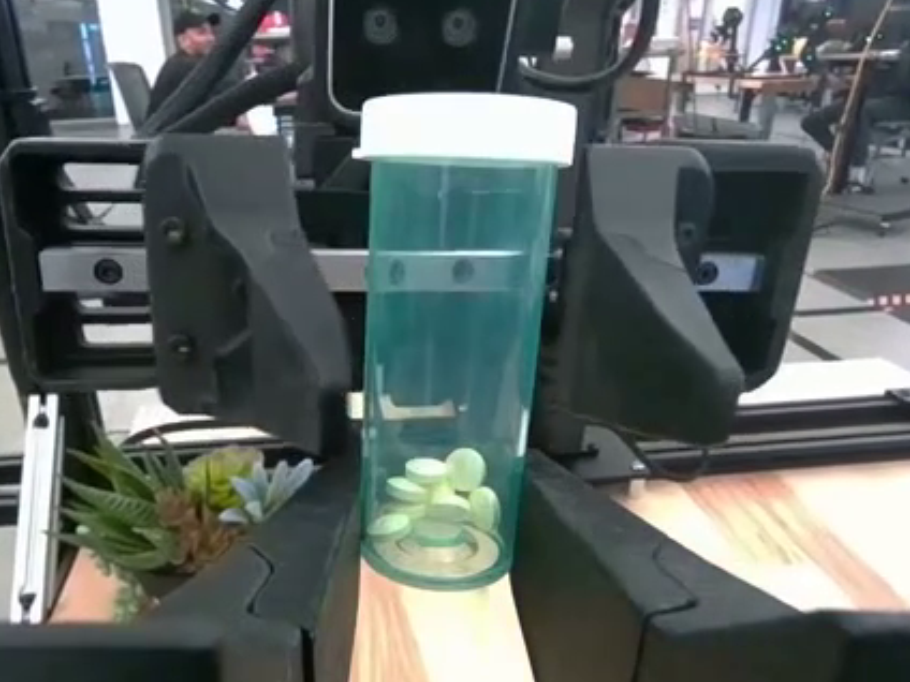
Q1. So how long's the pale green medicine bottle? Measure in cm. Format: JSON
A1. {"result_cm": 6.4}

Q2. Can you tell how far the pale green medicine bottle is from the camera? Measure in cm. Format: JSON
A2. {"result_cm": 8.1}

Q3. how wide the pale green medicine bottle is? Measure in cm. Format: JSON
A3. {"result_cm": 2.2}

